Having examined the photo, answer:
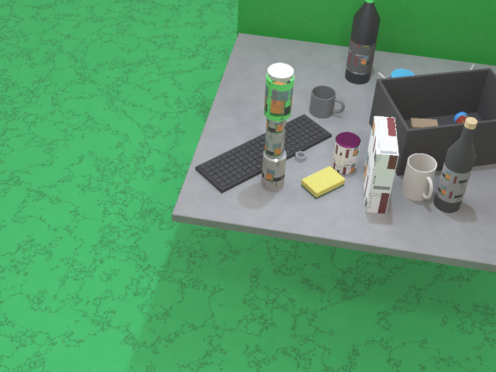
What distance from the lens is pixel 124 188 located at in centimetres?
308.1

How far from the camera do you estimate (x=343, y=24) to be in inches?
107.61

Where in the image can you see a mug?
[324, 102]

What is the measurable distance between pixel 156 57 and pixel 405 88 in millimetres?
1763

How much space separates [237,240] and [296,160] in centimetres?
70.5

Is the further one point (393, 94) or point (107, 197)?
point (107, 197)

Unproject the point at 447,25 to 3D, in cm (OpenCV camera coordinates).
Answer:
(70.6, -56.6, 266.3)

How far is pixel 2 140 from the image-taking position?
3.28 meters

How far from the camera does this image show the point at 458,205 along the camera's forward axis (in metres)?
2.13

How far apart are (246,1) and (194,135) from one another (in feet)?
2.59

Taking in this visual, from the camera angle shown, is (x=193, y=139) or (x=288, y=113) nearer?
(x=288, y=113)

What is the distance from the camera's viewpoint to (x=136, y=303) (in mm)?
2651

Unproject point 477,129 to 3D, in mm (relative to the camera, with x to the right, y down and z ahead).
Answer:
(664, -163, 2185)

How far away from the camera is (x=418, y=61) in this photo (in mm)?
2704

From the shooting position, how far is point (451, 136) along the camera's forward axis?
2.18 m

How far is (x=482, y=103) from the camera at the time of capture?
2441 millimetres

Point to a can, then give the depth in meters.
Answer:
[273, 172], 2.120 meters

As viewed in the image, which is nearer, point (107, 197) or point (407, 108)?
point (407, 108)

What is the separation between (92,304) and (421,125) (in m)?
1.28
